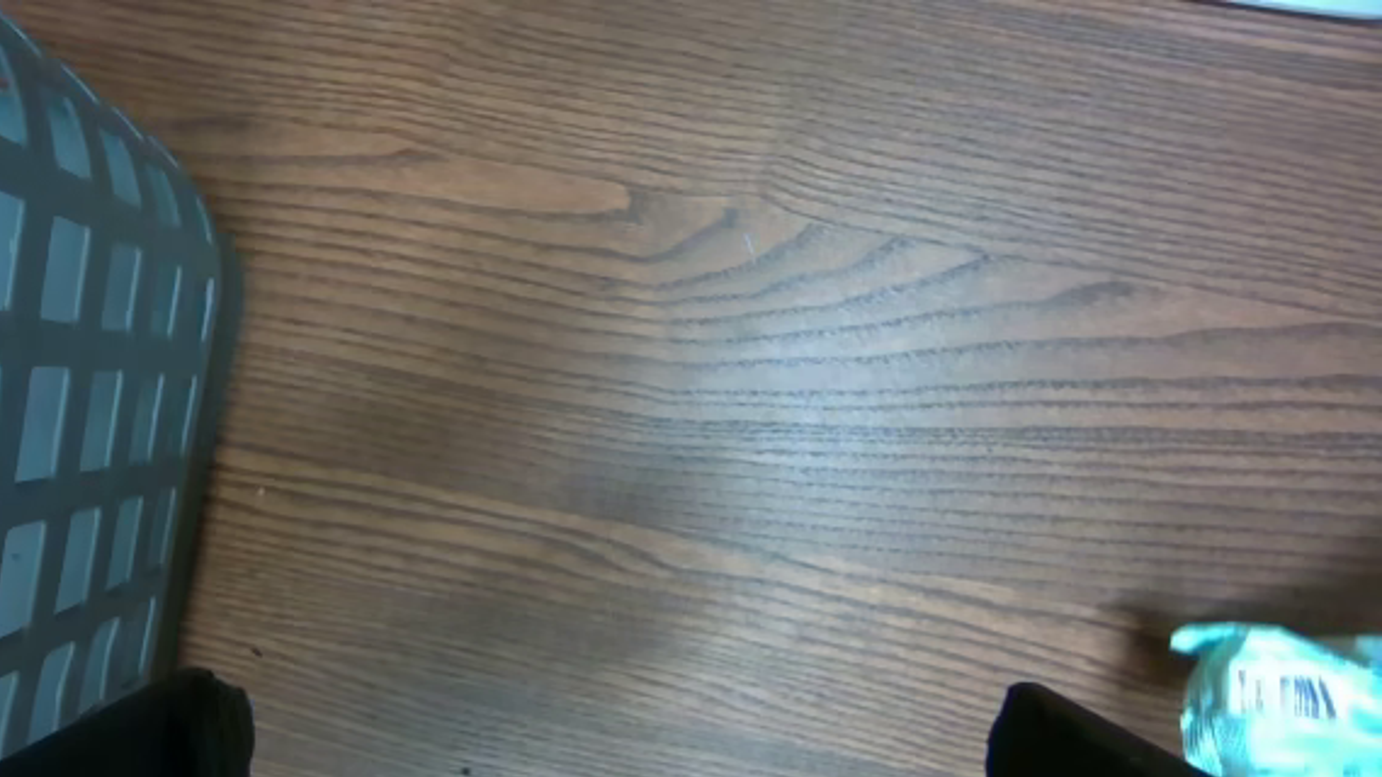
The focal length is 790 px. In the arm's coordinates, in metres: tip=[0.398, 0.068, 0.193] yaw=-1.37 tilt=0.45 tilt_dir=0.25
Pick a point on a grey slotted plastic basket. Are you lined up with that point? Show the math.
Grey slotted plastic basket: at (35, 292)
Going straight down, the gripper lands at: (616, 528)
Gap right in the picture ≈ -0.123 m
Gap up in the picture ≈ 0.064 m
Picture right, in the arm's axes = (cos(yaw), sin(yaw)) = (cos(-1.37), sin(-1.37)) = (0.199, -0.980)
Picture up, in the arm's axes = (-sin(yaw), cos(yaw)) = (0.980, 0.199)
Move = gap right × picture right + gap up × picture up = -0.123 × (0.199, -0.980) + 0.064 × (0.980, 0.199) = (0.038, 0.133) m
Goal = tip + move = (0.398, 0.068) + (0.038, 0.133) = (0.436, 0.201) m
Length of the move = √(0.038² + 0.133²) = 0.138 m
Lined up (within 0.02 m)? 0.138 ≥ 0.02, so no
